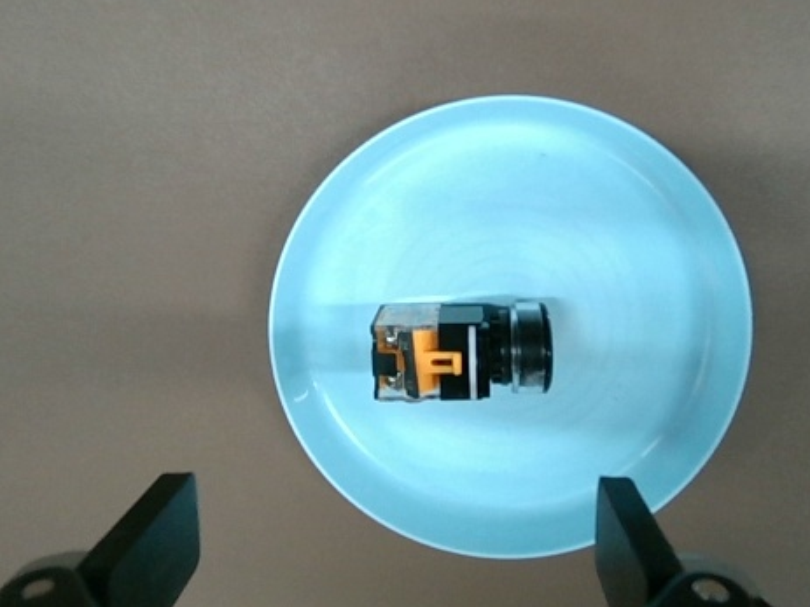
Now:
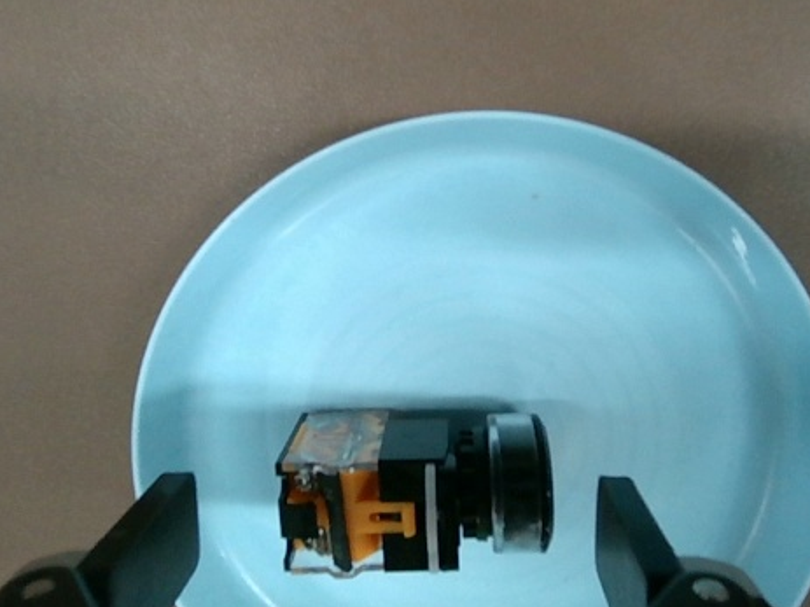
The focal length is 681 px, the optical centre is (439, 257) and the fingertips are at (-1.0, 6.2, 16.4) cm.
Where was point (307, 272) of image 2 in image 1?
[385, 206]
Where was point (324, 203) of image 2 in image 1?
[398, 159]
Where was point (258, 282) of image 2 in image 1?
[353, 213]
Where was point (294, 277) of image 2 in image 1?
[377, 210]
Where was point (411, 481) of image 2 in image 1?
[459, 337]
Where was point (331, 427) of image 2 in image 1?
[403, 310]
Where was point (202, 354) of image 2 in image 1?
[314, 264]
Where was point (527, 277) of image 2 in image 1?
[538, 211]
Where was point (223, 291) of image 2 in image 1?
[328, 218]
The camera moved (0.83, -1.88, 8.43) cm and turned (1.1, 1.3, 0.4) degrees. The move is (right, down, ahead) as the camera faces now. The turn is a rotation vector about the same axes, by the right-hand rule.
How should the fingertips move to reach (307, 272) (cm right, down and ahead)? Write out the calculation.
In image 1: (385, 206)
Lens distortion: small
Without the rotation = (385, 206) rotated by (-1.1, -1.3, -0.4) degrees = (369, 219)
Parallax in x = 369 - 307 = 62 px
Pixels from centre = 369 - 439 = -70 px
Depth = (focal length × move right - pixels from centre × move ahead) / parallax = (681 × 0.83 - (-70) × 8.43) / 62 = (565.23 - (-590.1)) / 62 = 1155.33 / 62 = 18.6 cm
Right of the camera = (x - centre x) × depth / focal length = (307 - 439) × 18.6 / 681 = -3.6 cm
Down from the camera = (y - centre y) × depth / focal length = (272 - 257) × 18.6 / 681 = 0.4 cm
Offset = (right, down, depth) - fingertips = (-3.6, 0.4, 18.6) - (-1.0, 6.2, 16.4) = (-2.6, -5.8, 2.2) cm
Would closing now pinch that exact spot? no
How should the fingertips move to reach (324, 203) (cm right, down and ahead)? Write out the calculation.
In image 1: (398, 159)
Lens distortion: small
Without the rotation = (398, 159) rotated by (-1.1, -1.3, -0.4) degrees = (382, 173)
Parallax in x = 382 - 324 = 58 px
Pixels from centre = 382 - 439 = -57 px
Depth = (focal length × move right - pixels from centre × move ahead) / parallax = (681 × 0.83 - (-57) × 8.43) / 58 = (565.23 - (-480.51)) / 58 = 1045.74 / 58 = 18.0 cm
Right of the camera = (x - centre x) × depth / focal length = (324 - 439) × 18.0 / 681 = -3.0 cm
Down from the camera = (y - centre y) × depth / focal length = (203 - 257) × 18.0 / 681 = -1.4 cm
Offset = (right, down, depth) - fingertips = (-3.0, -1.4, 18.0) - (-1.0, 6.2, 16.4) = (-2.0, -7.6, 1.6) cm
Would closing now pinch that exact spot? no
